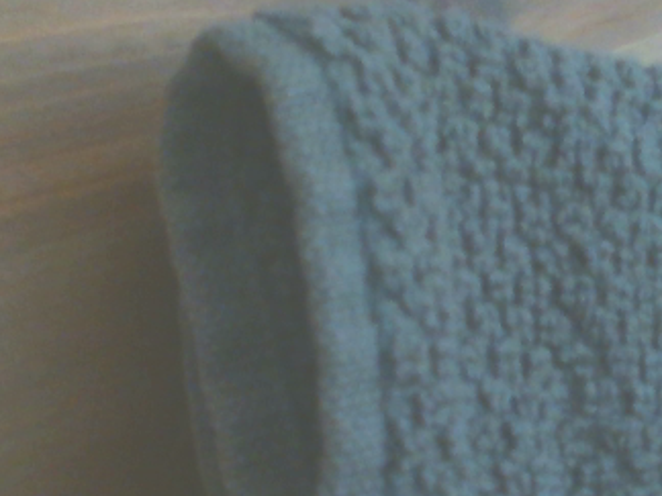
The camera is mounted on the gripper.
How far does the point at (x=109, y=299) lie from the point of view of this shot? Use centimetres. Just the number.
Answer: 13.1
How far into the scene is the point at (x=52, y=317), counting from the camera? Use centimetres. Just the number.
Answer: 12.8
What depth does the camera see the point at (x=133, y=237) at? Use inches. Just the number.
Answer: 5.3
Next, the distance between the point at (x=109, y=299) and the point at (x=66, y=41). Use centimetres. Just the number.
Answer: 2.8
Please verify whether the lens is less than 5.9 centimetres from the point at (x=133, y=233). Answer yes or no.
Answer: No.
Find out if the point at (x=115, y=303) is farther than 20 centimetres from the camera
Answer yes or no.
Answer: No.
